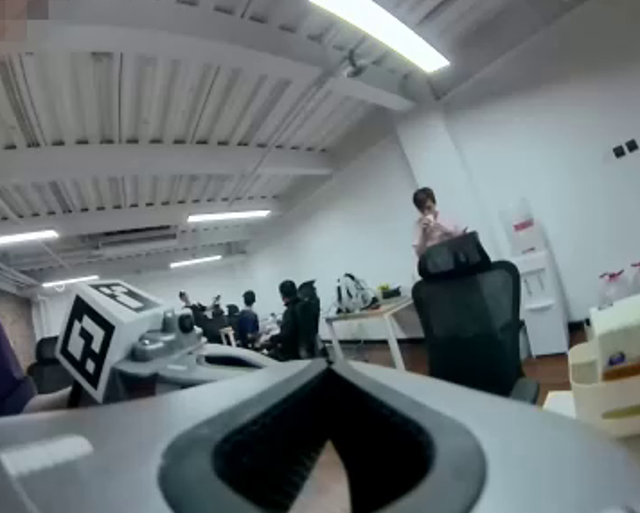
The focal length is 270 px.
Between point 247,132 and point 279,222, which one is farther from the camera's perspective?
point 279,222

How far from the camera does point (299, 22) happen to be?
5.109ft

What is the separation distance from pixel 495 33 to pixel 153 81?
3018 mm

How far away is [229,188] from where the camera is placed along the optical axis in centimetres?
360.4

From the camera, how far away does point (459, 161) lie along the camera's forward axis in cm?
225.8

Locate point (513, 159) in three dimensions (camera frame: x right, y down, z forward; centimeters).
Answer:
(170.2, -83.2, 197.7)

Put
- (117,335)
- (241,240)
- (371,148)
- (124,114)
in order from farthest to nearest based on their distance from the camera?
(241,240), (371,148), (124,114), (117,335)

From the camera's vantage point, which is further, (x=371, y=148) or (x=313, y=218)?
(x=313, y=218)

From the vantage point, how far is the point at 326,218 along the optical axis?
3690mm

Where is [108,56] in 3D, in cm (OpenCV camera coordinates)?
(-144.1, -128.7, 128.7)

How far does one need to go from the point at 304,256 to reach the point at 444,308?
3060 mm

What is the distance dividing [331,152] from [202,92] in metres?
1.92

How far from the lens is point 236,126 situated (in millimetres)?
2499

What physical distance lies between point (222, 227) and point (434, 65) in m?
3.57

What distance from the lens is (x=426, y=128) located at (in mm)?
2408

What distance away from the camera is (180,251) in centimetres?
387.3

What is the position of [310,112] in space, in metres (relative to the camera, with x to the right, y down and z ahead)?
(-0.113, -1.462, 2.548)

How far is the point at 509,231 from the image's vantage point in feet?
6.35

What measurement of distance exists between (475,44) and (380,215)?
2084 millimetres

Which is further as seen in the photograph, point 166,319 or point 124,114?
point 124,114

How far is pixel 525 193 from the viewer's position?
1.95 meters

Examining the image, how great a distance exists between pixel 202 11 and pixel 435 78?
2240mm

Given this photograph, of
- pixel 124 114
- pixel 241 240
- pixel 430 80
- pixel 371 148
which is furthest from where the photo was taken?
pixel 241 240
